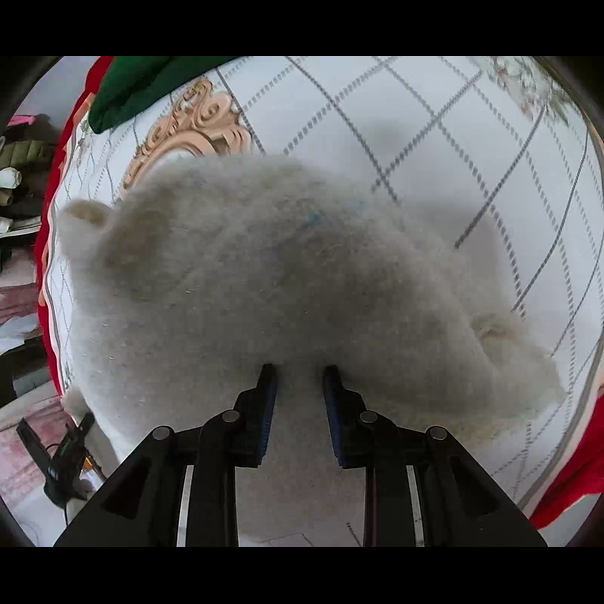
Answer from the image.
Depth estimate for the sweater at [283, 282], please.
The depth is 0.113 m.
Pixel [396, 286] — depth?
Somewhere near 0.104 m.
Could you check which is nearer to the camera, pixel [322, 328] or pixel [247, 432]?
Pixel [247, 432].
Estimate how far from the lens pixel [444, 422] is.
Depth: 0.100 m.
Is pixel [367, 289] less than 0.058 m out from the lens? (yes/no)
No.
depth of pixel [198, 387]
Somewhere near 0.118 m.
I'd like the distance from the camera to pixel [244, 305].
0.116 m, roughly.
